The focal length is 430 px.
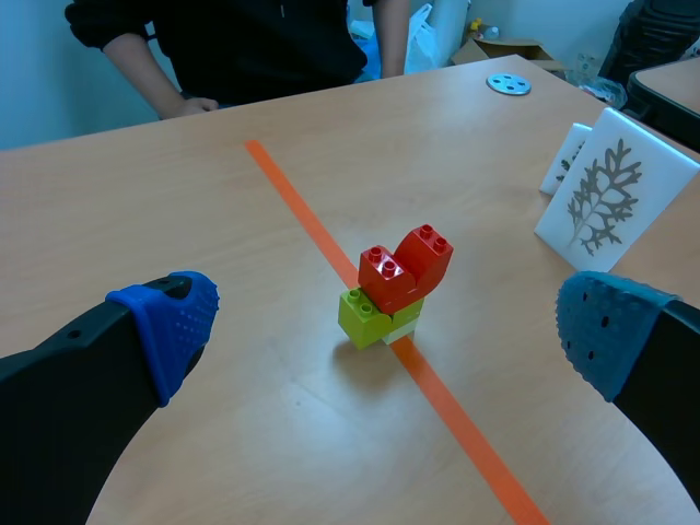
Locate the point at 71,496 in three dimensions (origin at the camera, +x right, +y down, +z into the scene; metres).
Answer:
(-0.046, 0.037, 0.070)

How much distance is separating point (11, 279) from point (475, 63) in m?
0.778

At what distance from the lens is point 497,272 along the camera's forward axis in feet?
1.451

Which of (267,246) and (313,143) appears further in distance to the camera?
(313,143)

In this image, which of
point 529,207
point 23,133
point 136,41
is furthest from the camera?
point 23,133

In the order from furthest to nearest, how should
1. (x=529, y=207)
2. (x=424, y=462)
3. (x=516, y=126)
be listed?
1. (x=516, y=126)
2. (x=529, y=207)
3. (x=424, y=462)

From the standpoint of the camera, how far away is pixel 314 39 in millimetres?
847

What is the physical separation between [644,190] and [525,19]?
80.84 inches

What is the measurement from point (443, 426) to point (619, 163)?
0.914 feet

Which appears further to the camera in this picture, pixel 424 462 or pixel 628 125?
pixel 628 125

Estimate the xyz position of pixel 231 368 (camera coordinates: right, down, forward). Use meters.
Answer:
(-0.099, 0.078, 0.346)

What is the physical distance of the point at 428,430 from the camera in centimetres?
32.5

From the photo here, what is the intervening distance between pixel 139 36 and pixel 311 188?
1.797 feet

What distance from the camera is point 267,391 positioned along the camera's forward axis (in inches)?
13.22

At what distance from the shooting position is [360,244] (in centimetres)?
45.3

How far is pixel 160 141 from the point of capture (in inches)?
21.42

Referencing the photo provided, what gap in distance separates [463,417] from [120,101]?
101.8cm

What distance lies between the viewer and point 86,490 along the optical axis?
73 millimetres

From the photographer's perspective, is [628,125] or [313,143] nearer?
[628,125]

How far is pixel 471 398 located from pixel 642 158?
0.251m

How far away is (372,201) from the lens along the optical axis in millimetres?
501

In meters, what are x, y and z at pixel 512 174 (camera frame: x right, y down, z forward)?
(0.209, -0.128, 0.565)

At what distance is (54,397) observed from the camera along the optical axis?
65mm
